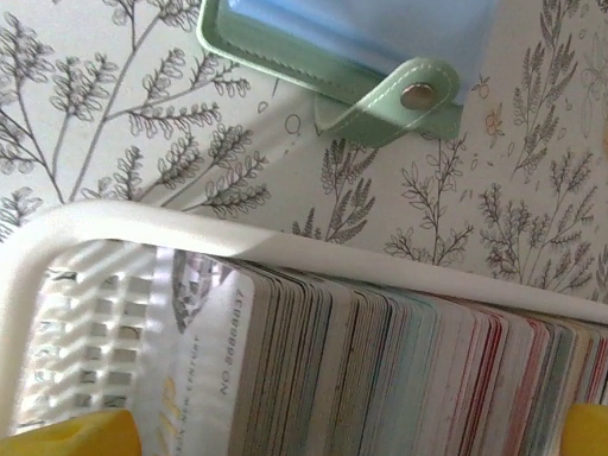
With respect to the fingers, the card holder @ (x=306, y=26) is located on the left.
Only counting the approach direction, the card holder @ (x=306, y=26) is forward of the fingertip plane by 9 cm.
